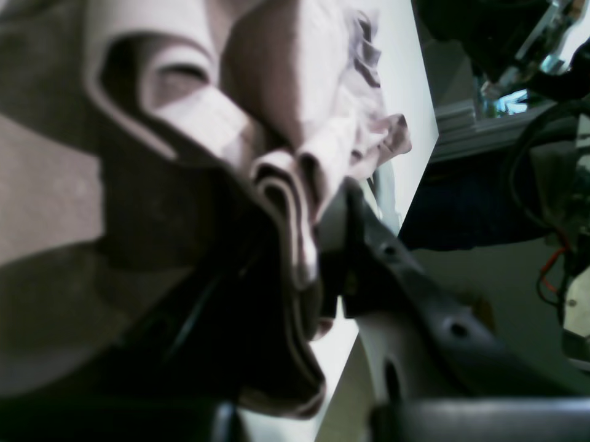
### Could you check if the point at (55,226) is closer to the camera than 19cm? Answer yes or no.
Yes

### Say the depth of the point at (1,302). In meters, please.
About 0.115m

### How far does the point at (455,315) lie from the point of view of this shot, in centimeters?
About 6.4cm

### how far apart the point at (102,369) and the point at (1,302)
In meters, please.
About 0.088m

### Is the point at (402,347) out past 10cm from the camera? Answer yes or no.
No

